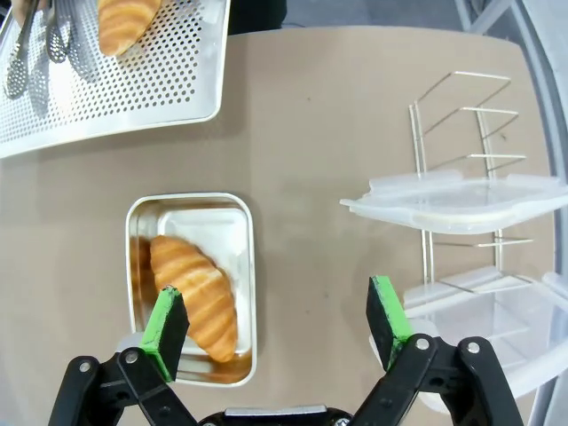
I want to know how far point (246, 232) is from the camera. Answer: 13.2 inches.
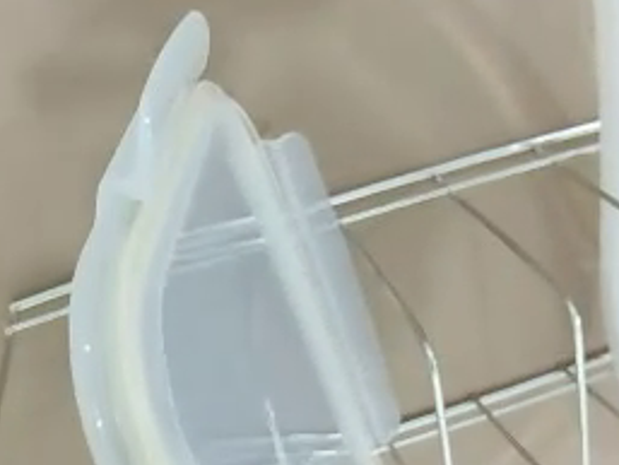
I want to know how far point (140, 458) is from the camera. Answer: 5.0 inches.
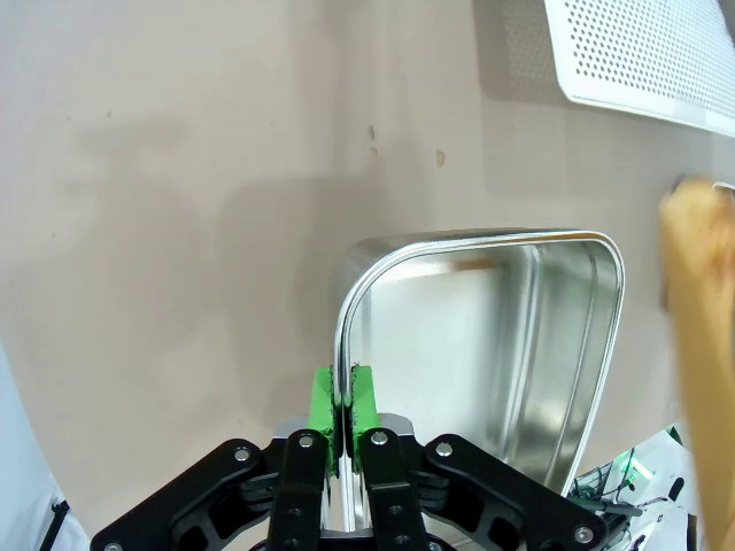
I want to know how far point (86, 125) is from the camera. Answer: 9.0 inches.
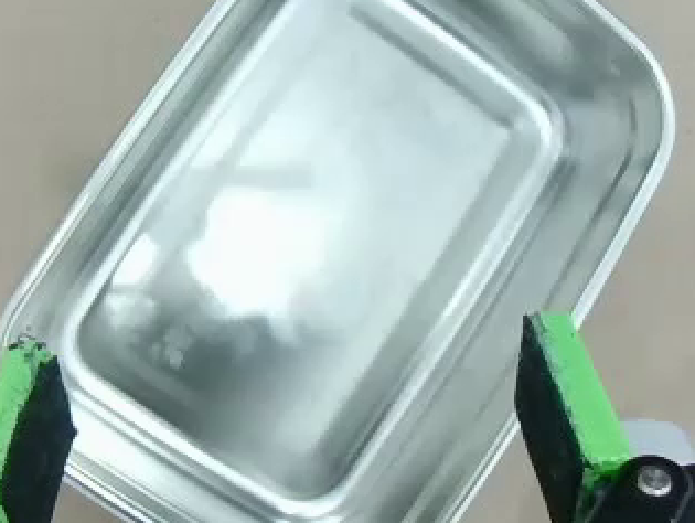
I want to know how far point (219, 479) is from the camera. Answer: 9.9 inches.
